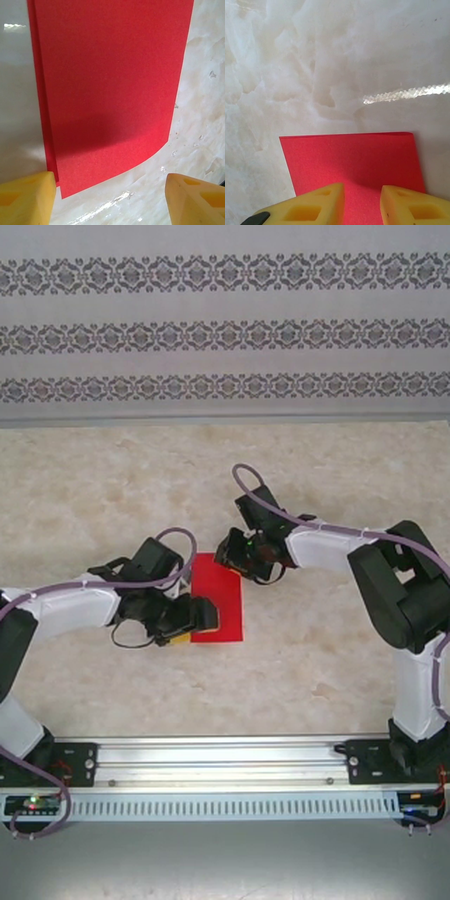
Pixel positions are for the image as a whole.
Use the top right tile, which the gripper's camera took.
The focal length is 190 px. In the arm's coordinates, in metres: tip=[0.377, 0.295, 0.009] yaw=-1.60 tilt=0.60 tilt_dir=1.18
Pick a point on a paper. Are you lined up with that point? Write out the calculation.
Paper: at (355, 156)
Where the gripper would land, going straight down: (369, 188)
Error right in the image ≈ -0.008 m
Error up in the image ≈ 0.016 m
Image right, in the arm's axes = (cos(yaw), sin(yaw)) = (cos(-1.60), sin(-1.60)) = (-0.029, -1.000)
Image up, in the arm's axes = (-sin(yaw), cos(yaw)) = (1.000, -0.029)
Move = error right · image right + error up · image up = -0.008 · (-0.029, -1.000) + 0.016 · (1.000, -0.029) = (0.016, 0.008) m
New position = tip + move = (0.377, 0.295) + (0.016, 0.008) = (0.393, 0.303) m
Distance to move = √(0.016² + 0.008²) = 0.018 m
Lined up (within 0.02 m)? 0.018 < 0.02, so yes
